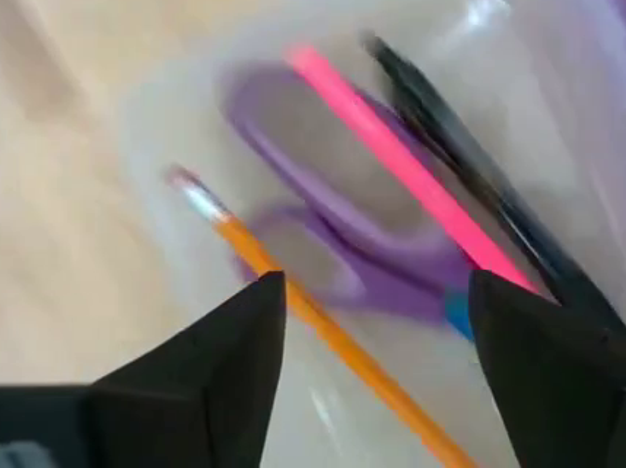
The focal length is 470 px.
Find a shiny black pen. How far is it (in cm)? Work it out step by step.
Position in the image: (474, 184)
Edges: (364, 37), (592, 317)
Span in the image = √((592 - 364)² + (317 - 37)²) = 361 px
Real span ≈ 11.1 cm
Distance from the camera = focal length × real span / span in the image = 470 × 11.1 / 361 = 14.5 cm
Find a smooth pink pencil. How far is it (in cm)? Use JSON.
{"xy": [409, 178], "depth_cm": 13.8}
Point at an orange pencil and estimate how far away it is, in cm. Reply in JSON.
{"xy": [301, 314], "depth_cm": 16.6}
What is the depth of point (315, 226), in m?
0.158
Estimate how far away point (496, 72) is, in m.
0.141
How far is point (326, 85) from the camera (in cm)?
14.2
